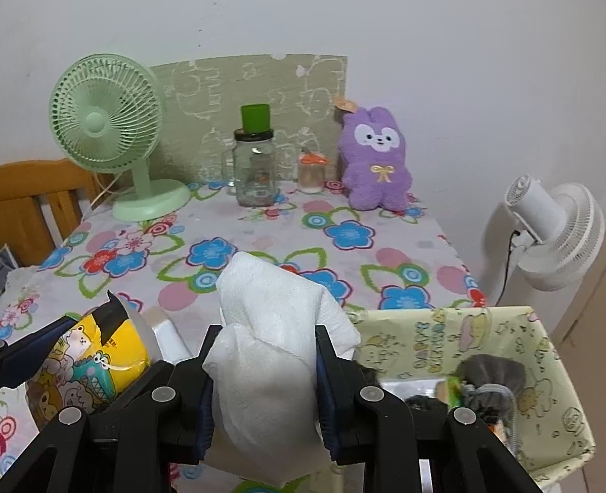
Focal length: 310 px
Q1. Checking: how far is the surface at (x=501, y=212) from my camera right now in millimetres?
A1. 754 mm

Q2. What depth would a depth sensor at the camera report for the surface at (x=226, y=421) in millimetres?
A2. 80 mm

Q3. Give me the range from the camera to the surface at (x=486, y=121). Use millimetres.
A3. 620 mm

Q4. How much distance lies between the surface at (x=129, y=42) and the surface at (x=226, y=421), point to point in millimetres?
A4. 737 mm

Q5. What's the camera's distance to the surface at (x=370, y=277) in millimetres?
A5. 412 mm

